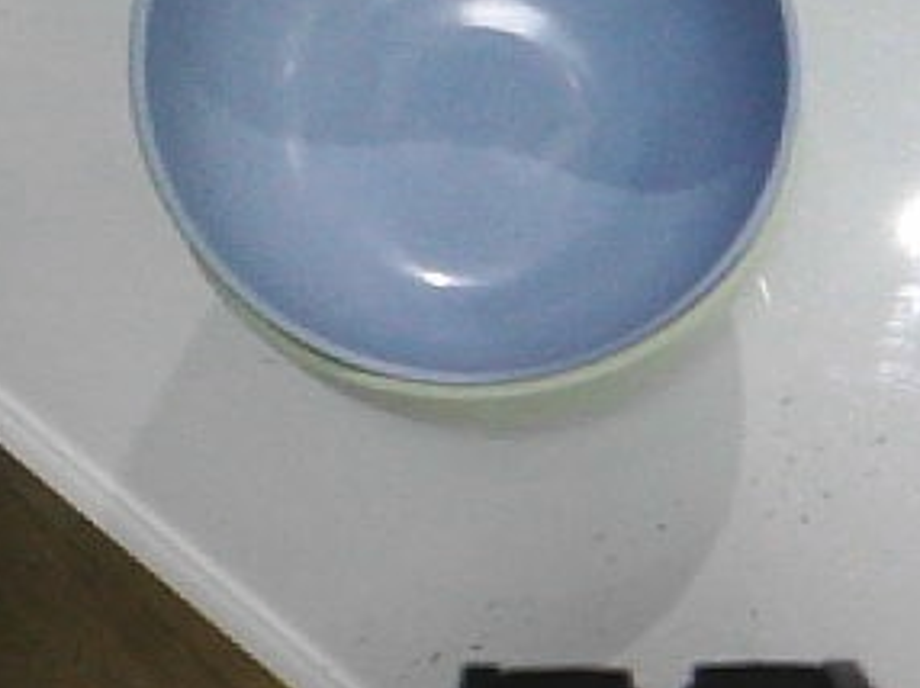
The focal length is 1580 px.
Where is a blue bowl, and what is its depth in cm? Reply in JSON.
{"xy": [468, 65], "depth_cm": 38.4}
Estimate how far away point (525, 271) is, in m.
0.368
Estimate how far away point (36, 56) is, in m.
0.419
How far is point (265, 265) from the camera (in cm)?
33.3
